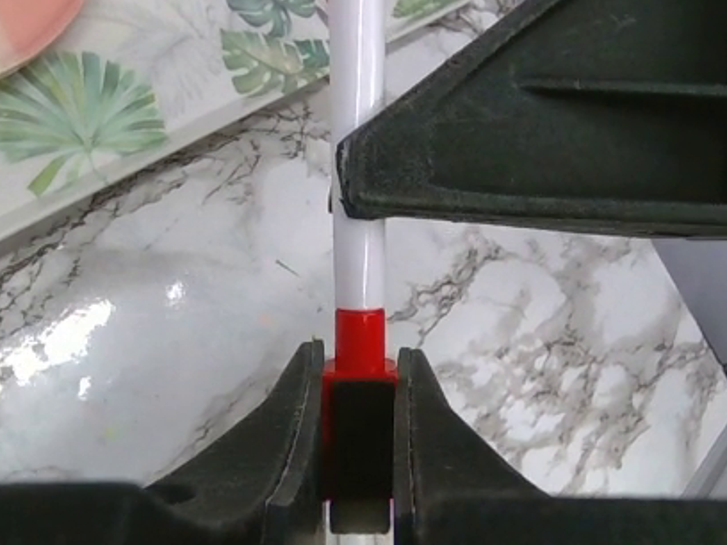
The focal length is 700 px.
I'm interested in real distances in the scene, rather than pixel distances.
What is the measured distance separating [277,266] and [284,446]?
244 mm

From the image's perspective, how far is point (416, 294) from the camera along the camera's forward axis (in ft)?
1.231

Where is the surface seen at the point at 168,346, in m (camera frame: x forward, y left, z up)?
(0.294, 0.081, -0.031)

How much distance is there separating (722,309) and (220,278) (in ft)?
1.419

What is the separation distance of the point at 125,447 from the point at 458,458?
21.8 cm

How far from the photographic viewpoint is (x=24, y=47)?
28.0 centimetres

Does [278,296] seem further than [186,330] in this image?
Yes

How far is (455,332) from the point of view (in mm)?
383

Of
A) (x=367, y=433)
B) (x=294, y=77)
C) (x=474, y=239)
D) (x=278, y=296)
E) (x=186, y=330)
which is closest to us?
(x=367, y=433)

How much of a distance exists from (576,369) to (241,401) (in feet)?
0.729

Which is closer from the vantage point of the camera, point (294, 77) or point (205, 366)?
point (205, 366)

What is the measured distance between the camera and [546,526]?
33 millimetres

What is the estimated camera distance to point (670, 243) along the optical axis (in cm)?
54.4

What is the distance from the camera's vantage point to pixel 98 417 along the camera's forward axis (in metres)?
0.271

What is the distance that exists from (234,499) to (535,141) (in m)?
0.080

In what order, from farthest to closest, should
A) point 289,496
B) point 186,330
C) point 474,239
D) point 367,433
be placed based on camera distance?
1. point 474,239
2. point 186,330
3. point 367,433
4. point 289,496

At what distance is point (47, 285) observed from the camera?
10.84 inches

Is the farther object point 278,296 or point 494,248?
point 494,248

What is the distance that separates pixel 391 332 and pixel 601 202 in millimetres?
244

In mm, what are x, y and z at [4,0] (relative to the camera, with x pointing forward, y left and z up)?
(284, 143, 108)

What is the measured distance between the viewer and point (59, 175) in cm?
28.6

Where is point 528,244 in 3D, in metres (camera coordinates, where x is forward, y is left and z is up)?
(0.437, -0.104, 0.017)

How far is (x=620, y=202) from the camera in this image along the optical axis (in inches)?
4.70
